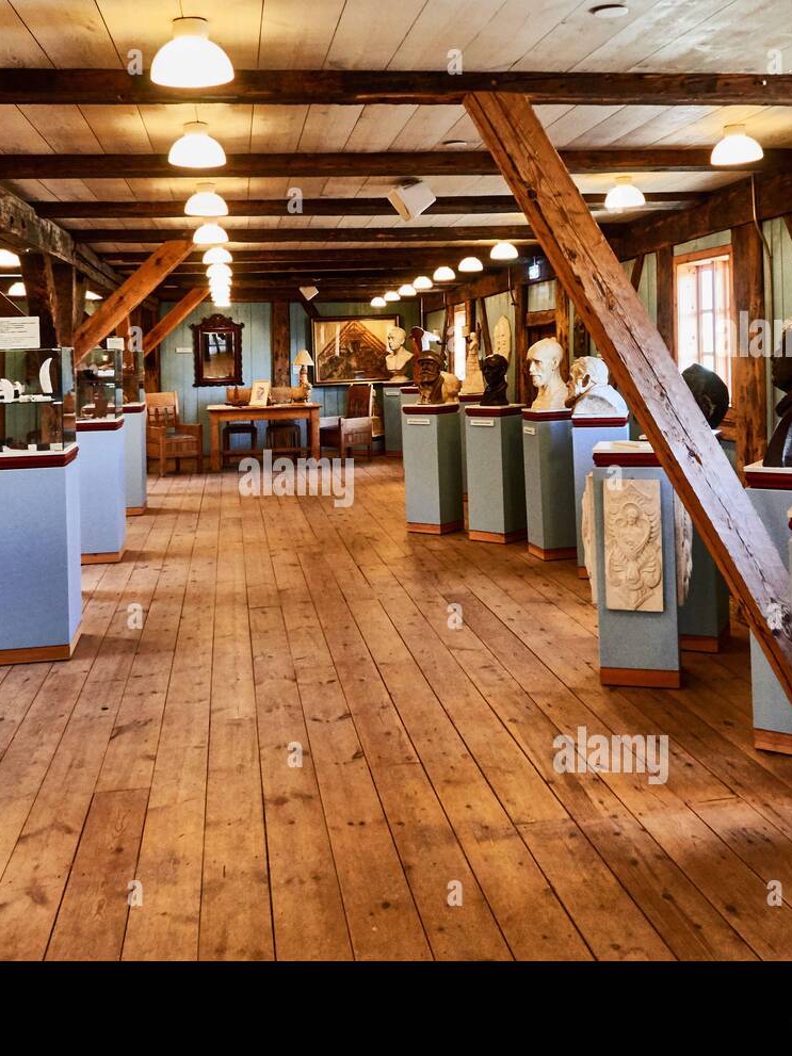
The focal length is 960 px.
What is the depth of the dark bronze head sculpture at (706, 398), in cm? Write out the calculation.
Endpoints: (686, 367), (719, 427)
Actual size ≈ 37.2 cm
Apparent size = √((719 - 686)² + (427 - 367)²) = 68 px
Depth = focal length × actual size / apparent size = 960 × 37.2 / 68 = 525.2 cm
